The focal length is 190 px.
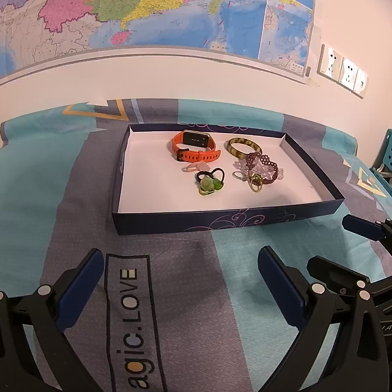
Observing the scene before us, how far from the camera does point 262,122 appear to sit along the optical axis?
40.0cm

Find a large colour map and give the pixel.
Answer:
(132, 21)

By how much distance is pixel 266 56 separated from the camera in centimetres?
31.0

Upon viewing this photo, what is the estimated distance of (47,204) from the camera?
17.7cm

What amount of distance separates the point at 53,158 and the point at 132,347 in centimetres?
28.6

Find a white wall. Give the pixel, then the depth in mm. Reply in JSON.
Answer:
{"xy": [178, 84], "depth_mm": 335}

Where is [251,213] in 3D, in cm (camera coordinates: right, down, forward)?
(5.4, 1.7, 18.3)

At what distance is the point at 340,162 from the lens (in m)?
0.37

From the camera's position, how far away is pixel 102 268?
0.10 metres

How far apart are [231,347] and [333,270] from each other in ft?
0.31

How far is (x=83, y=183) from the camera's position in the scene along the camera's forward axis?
0.21 meters

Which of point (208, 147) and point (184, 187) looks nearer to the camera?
point (184, 187)

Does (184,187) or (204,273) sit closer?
(204,273)

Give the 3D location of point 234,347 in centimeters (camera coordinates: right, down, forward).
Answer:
(3.3, 11.7, 11.3)

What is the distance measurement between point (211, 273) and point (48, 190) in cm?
21.8

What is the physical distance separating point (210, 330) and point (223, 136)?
290 millimetres

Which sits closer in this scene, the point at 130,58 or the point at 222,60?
the point at 130,58

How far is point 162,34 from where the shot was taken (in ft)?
0.84

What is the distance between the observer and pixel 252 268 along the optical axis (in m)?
0.17
